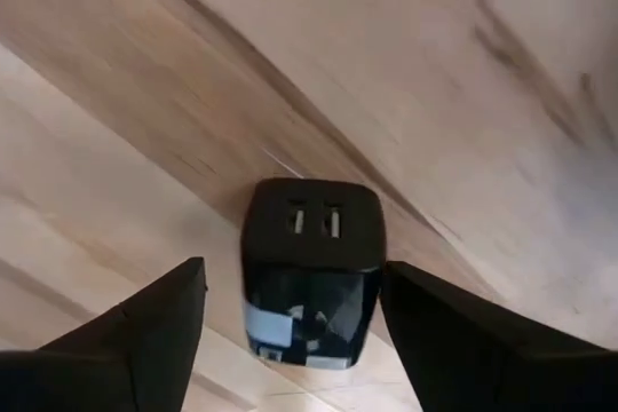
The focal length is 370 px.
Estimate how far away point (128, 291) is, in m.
0.149
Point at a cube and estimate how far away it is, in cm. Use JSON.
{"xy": [313, 269], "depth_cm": 8.5}
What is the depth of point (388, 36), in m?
0.076
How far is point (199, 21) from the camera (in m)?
0.080
